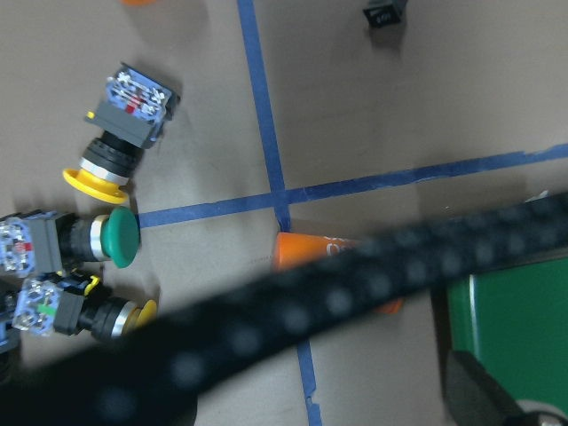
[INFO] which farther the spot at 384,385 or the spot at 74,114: The spot at 384,385.
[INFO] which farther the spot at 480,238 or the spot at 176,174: The spot at 176,174.
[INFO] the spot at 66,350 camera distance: 0.287 metres.
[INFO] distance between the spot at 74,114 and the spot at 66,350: 0.162 metres.
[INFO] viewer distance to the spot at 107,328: 0.254 metres.
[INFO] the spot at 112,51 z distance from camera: 0.259 metres.
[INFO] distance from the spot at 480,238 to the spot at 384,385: 0.141 metres.
